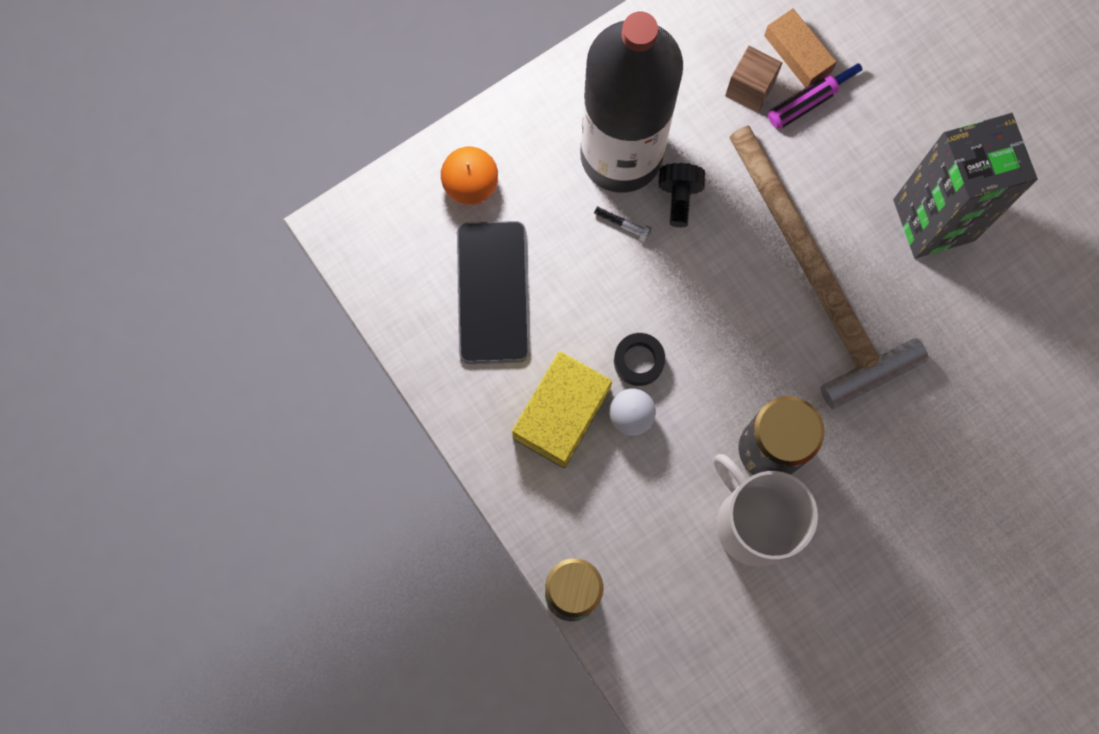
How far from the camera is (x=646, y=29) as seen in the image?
4.083 feet

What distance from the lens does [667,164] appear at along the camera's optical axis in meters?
1.504

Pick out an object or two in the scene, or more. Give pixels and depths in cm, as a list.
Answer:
- bottle (628, 102): 130.7 cm
- box (964, 185): 133.4 cm

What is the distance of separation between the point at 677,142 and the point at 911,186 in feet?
0.816

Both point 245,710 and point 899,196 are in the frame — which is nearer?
point 899,196

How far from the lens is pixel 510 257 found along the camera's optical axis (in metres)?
1.518

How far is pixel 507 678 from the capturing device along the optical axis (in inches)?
91.68

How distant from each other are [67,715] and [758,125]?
148.1 centimetres

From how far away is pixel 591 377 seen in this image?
1460 mm

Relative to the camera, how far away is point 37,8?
2.553m

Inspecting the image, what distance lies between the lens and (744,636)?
1450 millimetres

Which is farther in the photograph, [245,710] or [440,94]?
[440,94]

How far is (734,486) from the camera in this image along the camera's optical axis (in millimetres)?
1449

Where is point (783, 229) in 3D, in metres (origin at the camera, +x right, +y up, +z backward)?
(0.242, 0.142, -1.514)

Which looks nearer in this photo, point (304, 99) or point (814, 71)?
point (814, 71)

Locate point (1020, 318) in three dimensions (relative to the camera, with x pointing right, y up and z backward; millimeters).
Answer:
(487, 50, -1515)

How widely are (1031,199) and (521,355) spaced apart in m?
0.562

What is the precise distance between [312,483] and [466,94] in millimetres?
714
